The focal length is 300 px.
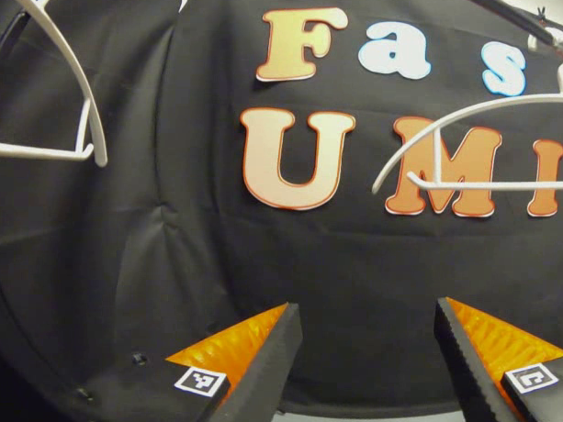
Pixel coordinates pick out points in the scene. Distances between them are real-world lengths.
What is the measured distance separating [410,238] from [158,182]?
0.785 meters

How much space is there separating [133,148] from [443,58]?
101.8cm

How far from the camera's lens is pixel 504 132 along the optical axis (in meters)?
0.690

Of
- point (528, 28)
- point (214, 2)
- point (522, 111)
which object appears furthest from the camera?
point (214, 2)

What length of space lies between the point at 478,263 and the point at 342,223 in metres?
0.446

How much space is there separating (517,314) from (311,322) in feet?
2.255

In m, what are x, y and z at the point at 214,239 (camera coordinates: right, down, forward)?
(-0.223, 0.110, 0.950)

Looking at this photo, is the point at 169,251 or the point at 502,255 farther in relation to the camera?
the point at 169,251

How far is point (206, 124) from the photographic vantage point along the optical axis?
88.7 centimetres

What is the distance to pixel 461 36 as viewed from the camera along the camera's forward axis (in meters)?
0.688

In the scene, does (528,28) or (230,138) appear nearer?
(528,28)

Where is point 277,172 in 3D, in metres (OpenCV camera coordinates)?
(-0.013, -0.127, 0.856)

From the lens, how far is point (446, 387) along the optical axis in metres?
0.812

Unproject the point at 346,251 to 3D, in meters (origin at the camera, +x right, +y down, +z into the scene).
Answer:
(0.182, 0.136, 0.827)

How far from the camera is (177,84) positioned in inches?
32.89

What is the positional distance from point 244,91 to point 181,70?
0.798 ft

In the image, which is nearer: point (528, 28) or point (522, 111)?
point (528, 28)

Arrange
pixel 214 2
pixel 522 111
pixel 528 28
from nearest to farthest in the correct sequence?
1. pixel 528 28
2. pixel 522 111
3. pixel 214 2

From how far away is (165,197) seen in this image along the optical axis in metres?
0.890

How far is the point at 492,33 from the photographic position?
25.92 inches

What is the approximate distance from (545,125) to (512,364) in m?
1.032

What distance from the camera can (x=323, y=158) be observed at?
81.5cm

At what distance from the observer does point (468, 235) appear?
0.733 m
